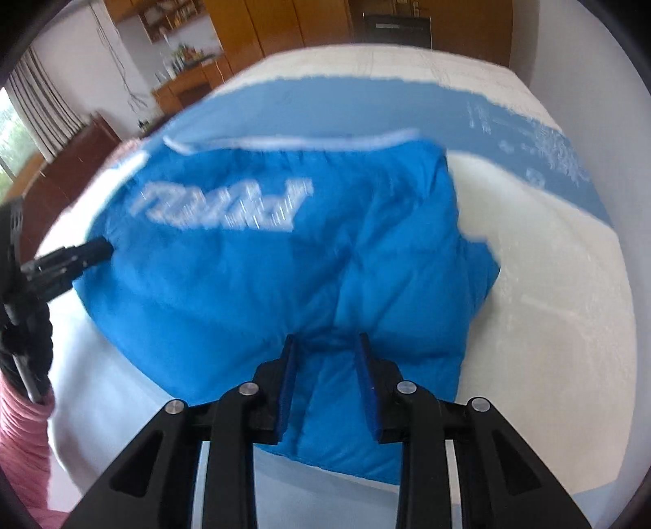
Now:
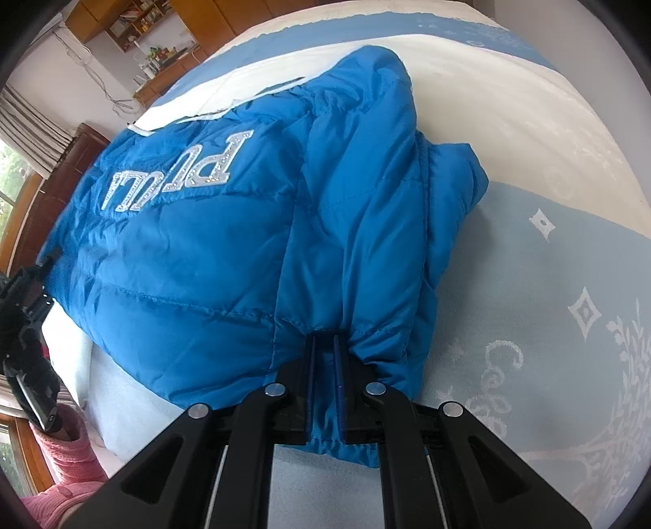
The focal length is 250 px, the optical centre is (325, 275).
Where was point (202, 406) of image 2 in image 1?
on the gripper
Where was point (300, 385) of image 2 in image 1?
on the gripper
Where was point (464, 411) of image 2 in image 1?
on the gripper
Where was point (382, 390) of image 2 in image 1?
on the gripper
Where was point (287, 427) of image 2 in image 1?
on the gripper
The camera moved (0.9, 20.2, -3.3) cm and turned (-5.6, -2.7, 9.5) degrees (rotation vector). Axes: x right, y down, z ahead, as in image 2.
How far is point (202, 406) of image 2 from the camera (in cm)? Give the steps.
In image 1: it moves with the camera, so can't triangulate
Estimated depth ≈ 6.3 cm
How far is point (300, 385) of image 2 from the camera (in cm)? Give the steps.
In image 1: it moves with the camera, so can't triangulate
Estimated depth ≈ 7.8 cm
